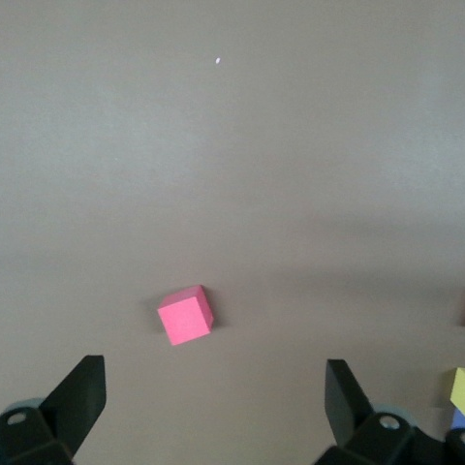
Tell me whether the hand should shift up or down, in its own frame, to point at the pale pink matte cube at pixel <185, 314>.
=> down
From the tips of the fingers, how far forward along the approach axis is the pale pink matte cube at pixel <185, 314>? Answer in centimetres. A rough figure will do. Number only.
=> 37
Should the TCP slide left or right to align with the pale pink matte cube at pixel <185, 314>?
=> left
